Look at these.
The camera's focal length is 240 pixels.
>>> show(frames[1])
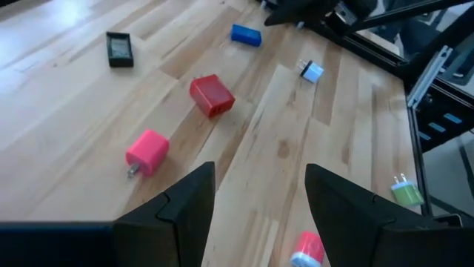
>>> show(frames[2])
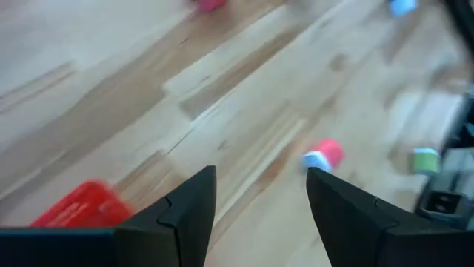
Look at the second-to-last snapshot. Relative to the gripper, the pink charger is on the left.
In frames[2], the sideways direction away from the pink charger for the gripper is left.
